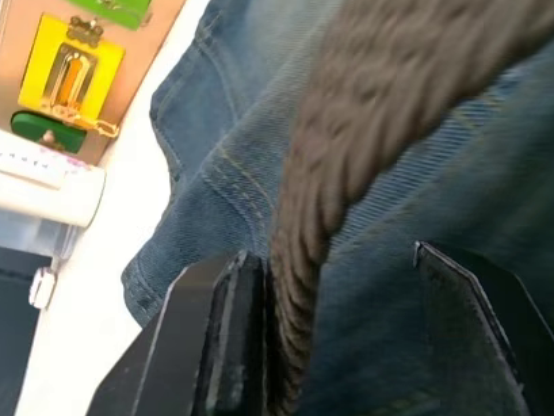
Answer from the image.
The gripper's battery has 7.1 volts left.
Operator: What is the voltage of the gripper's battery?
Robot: The gripper's battery is at 7.1 volts.
Operator: Say the depth of the dark-brown braided woven belt at (419, 73). (Unit: cm)
Robot: roughly 6.0 centimetres
Operator: What's the length of the vector from the surface at (73, 26) to the surface at (413, 397), in cm?
Robot: roughly 48.3 centimetres
Operator: Say whether the surface at (413, 397) sits closer to the lens than the surface at (61, 168) does. (Y/N)
Robot: Y
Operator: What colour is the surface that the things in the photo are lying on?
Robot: They are lying on a white surface.
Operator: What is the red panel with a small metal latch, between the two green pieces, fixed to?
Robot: The panel with the latch between the green pieces is yellow, not red, and it's fixed to a tan board.
Operator: Please determine how far apart the dark-brown braided woven belt at (419, 73) and the surface at (52, 91) are. (Unit: cm)
Robot: roughly 54.3 centimetres
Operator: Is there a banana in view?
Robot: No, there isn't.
